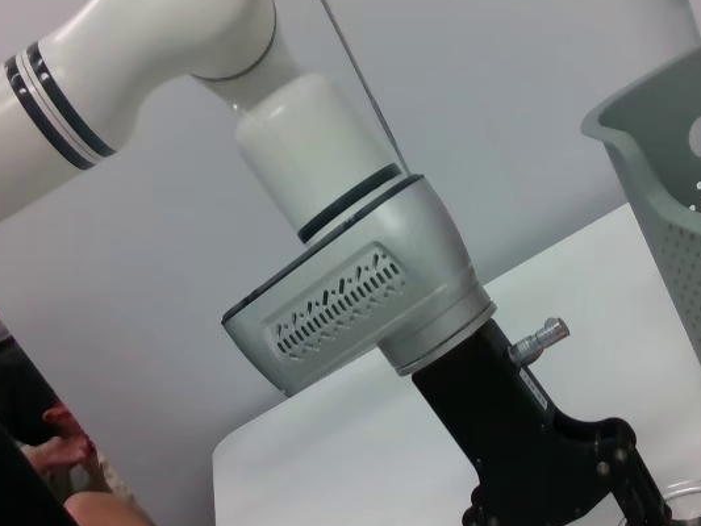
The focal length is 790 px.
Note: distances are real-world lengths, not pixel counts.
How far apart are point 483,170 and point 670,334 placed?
28.5 centimetres

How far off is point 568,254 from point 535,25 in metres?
0.219

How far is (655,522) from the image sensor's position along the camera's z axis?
353 mm

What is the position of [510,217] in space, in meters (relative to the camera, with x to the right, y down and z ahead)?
(0.165, -0.047, 0.817)

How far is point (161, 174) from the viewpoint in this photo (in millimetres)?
718

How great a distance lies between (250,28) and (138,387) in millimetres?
504

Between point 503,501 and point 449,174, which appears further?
point 449,174

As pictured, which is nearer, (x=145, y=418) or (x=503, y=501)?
(x=503, y=501)

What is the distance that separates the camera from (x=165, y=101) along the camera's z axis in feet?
2.304

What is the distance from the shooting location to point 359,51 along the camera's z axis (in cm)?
73.1

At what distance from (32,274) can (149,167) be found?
0.139 meters

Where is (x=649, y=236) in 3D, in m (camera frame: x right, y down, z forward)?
(0.166, -0.015, 0.441)

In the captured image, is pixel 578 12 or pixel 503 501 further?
pixel 578 12

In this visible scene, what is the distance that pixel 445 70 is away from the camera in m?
0.755

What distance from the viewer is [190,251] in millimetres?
744

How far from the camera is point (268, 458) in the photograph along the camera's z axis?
0.700 metres

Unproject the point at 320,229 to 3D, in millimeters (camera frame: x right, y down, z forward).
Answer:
(-13, -14, 335)

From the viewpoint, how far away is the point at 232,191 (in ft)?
2.424

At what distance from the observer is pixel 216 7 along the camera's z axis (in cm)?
33.2

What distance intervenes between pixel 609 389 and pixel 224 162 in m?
0.389

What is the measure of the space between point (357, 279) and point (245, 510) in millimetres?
394
